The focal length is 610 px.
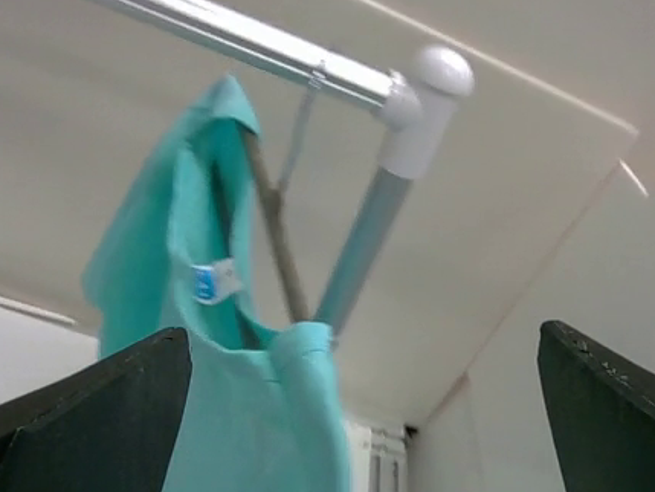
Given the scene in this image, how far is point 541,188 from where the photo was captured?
0.682 metres

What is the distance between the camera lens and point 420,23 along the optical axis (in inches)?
23.53

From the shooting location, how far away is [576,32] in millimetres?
586

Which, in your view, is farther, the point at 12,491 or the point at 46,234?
the point at 46,234

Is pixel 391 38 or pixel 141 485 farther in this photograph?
pixel 391 38

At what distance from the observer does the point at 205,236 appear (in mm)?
347

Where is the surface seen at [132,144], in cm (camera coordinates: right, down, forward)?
(-22.1, -11.6, 71.3)

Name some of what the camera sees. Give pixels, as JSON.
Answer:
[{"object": "t-shirt", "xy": [237, 469]}]

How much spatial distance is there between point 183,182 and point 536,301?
0.523 meters

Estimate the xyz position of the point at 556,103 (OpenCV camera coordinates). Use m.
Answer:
(0.241, -0.151, 0.618)

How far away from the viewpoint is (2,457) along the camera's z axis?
80 millimetres

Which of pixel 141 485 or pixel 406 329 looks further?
pixel 406 329

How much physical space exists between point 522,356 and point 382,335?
0.202 metres

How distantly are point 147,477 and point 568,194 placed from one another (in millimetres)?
650

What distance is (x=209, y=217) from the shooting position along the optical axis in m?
0.357

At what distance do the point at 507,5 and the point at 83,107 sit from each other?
1.530ft

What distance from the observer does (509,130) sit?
0.645m

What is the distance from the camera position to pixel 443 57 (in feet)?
0.804
